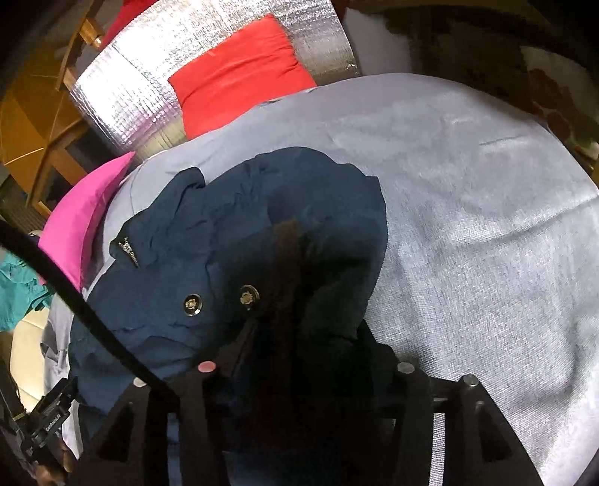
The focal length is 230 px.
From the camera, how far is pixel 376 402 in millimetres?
60

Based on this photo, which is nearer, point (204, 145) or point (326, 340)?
point (326, 340)

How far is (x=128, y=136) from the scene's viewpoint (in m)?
0.621

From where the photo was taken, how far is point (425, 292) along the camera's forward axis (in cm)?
12.2

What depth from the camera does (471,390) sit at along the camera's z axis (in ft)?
0.185

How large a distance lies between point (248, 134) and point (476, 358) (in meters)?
0.427

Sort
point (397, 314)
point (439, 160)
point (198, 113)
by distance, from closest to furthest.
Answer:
point (397, 314) < point (439, 160) < point (198, 113)

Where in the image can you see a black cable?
(91,315)

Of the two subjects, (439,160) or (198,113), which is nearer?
(439,160)

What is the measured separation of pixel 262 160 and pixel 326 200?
0.090 metres

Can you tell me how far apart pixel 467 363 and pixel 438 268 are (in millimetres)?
61

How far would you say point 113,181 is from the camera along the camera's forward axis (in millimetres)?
404

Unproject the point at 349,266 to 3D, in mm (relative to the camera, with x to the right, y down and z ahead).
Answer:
(23, 2, 114)

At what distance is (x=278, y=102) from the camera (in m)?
0.416

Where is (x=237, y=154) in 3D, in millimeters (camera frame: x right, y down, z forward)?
(-101, -169, 318)

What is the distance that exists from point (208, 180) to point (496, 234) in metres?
0.354

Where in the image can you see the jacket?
(224, 232)

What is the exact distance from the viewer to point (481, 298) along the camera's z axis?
105 mm

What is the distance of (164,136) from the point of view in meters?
0.686
